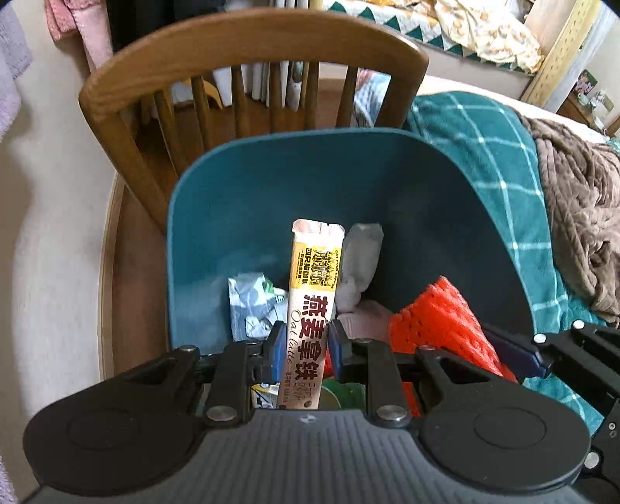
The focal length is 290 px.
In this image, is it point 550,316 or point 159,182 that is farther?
point 159,182

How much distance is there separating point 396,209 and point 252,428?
0.856 feet

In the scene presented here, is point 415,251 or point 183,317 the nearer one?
point 183,317

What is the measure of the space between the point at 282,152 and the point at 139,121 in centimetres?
133.4

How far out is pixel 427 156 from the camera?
0.727ft

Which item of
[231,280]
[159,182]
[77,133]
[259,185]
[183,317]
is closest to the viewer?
[183,317]

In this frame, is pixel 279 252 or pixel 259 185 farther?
pixel 279 252

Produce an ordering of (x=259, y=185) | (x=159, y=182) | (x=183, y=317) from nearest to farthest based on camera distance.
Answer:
(x=183, y=317) < (x=259, y=185) < (x=159, y=182)

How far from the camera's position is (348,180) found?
256 millimetres

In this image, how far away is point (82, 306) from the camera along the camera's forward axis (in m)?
0.647

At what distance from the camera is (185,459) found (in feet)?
0.141

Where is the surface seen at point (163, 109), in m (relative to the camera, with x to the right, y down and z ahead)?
(-0.187, -0.192, 0.305)

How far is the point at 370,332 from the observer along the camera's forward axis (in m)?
0.336

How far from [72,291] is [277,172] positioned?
2.466 feet

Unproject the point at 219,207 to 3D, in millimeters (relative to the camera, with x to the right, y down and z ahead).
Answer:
(-71, -41, 224)

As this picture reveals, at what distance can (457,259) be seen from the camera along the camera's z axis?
22.7 cm

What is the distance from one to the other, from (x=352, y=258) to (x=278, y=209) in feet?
0.420

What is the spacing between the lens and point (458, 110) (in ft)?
1.493

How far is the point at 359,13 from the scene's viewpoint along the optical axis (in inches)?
35.83

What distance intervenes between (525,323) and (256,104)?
137.7 cm

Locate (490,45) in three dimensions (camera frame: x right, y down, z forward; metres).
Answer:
(0.991, -1.157, 1.011)

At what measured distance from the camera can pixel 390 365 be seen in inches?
3.20

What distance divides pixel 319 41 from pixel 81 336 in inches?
34.86
